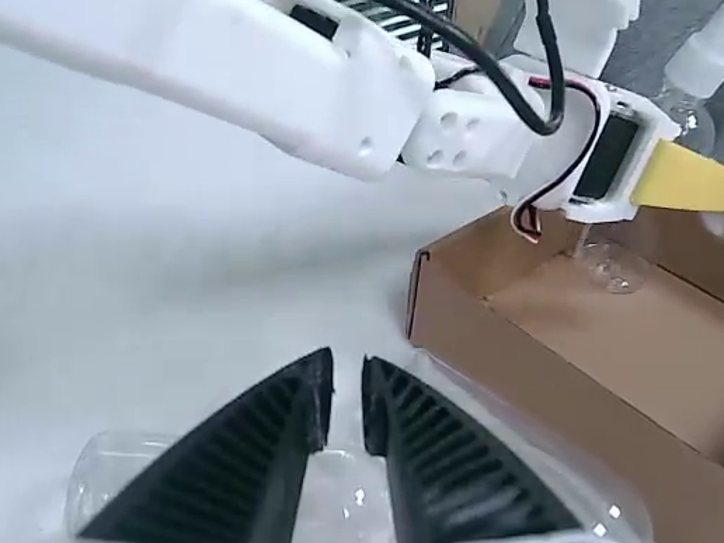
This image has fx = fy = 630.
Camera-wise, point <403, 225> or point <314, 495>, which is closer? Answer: Point <314, 495>
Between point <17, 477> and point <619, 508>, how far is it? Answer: Approximately 210 millimetres
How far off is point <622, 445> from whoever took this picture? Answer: Approximately 211 millimetres
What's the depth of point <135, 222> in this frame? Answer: Approximately 341 millimetres
